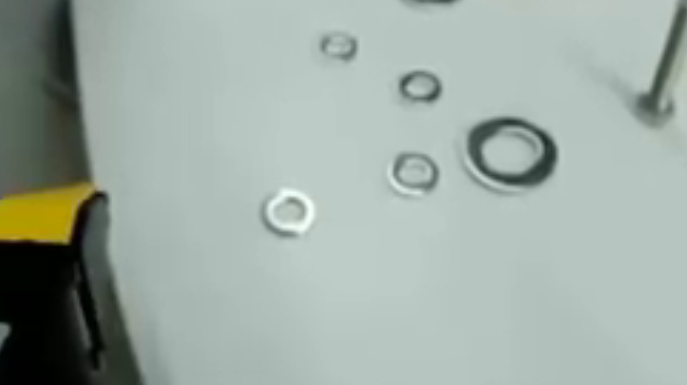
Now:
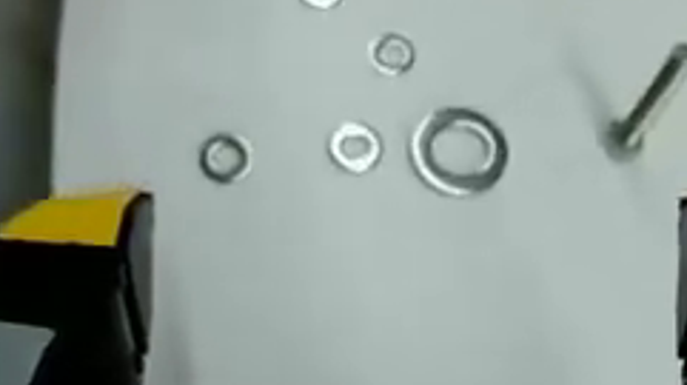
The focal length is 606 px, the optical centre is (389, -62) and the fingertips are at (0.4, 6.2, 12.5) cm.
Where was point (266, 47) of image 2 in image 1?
[298, 106]
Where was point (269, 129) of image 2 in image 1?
[324, 178]
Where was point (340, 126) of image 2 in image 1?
[391, 159]
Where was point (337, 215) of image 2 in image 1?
[409, 237]
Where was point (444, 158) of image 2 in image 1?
[497, 163]
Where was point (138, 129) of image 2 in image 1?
[195, 205]
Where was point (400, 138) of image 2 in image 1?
[451, 156]
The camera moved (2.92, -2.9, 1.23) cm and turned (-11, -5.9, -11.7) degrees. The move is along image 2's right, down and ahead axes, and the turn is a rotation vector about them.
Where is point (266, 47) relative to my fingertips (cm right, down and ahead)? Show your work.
Same point in image 1: (298, 106)
Lens distortion: small
Corrected for the turn = (298, 106) rotated by (11, 5.9, 11.7) degrees = (343, -29)
Shift in x = 343 - 266 = 77 px
Pixels from centre = 343 - 389 = -46 px
Depth = (focal length * move right - pixels from centre * move ahead) / shift = (606 * 2.92 - (-46) * 1.23) / 77 = (1769.52 - (-56.58)) / 77 = 1826.1 / 77 = 23.7 cm
Right of the camera ~ -5.0 cm
Down from the camera ~ 4.4 cm
From the fingertips = (right, down, depth) - fingertips = (-5.0, 4.4, 23.7) - (0.4, 6.2, 12.5) = (-5.4, -1.8, 11.2) cm
If I closed now, would that point be between the fingertips? no
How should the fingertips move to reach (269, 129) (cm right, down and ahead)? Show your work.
Same point in image 1: (324, 178)
Lens distortion: noticeable, but triangulation still works here
Corrected for the turn = (324, 178) rotated by (11, 5.9, 11.7) degrees = (355, 40)
Shift in y = 40 - 129 = -89 px
Pixels from centre = 40 - (-62) = 102 px
Depth = (focal length * move down - pixels from centre * move ahead) / shift = (606 * (-2.9) - 102 * 1.23) / (-89) = (-1757.4 - 125.46) / (-89) = -1882.86 / (-89) = 21.2 cm
Right of the camera ~ -4.4 cm
Down from the camera ~ 7.0 cm
From the fingertips = (right, down, depth) - fingertips = (-4.4, 7.0, 21.2) - (0.4, 6.2, 12.5) = (-4.8, 0.8, 8.7) cm
If I closed now, would that point be between the fingertips? no
